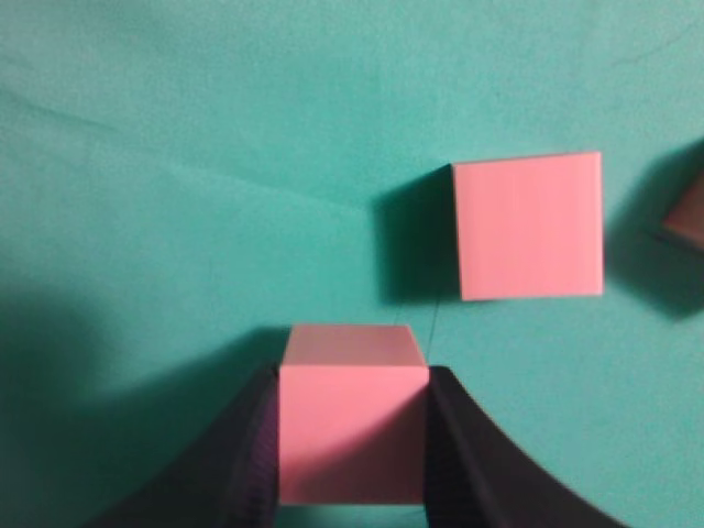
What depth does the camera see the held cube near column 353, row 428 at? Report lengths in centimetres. about 10.2 centimetres
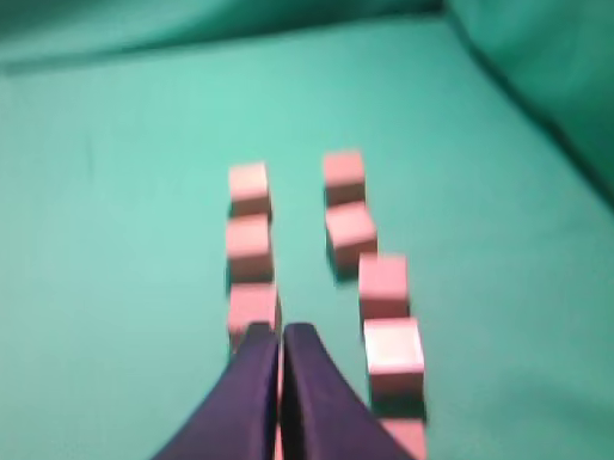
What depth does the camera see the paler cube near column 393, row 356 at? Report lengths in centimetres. about 33.0 centimetres
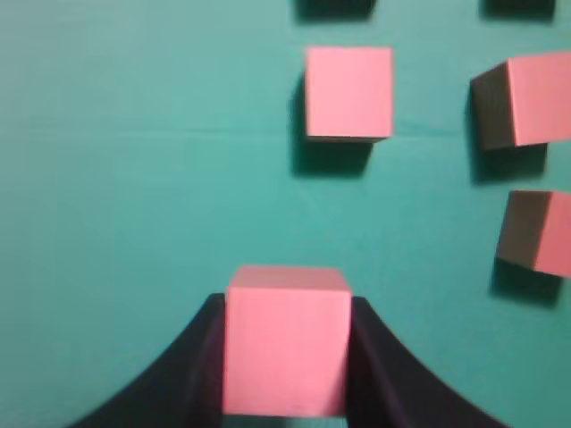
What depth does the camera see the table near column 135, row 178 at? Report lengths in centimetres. about 17.6 centimetres
